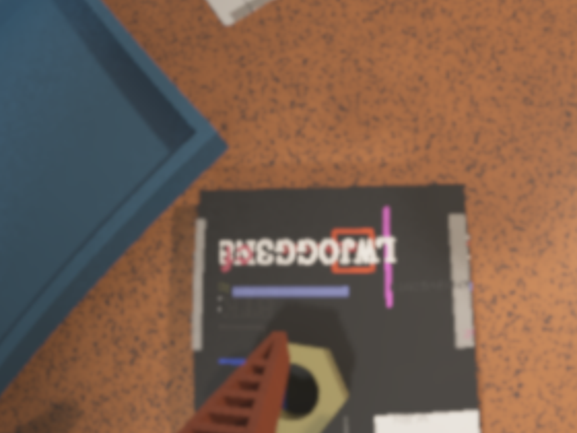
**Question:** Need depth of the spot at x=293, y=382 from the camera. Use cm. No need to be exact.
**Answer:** 23 centimetres

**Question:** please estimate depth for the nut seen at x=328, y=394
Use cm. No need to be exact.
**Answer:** 21 centimetres

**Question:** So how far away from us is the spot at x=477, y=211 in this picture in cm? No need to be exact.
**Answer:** 25 centimetres

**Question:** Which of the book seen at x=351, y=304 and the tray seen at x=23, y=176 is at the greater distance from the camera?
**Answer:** The tray

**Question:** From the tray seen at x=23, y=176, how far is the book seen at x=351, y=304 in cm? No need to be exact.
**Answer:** 21 centimetres

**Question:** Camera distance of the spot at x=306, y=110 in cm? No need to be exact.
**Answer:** 28 centimetres

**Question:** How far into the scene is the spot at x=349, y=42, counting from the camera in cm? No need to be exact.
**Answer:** 29 centimetres

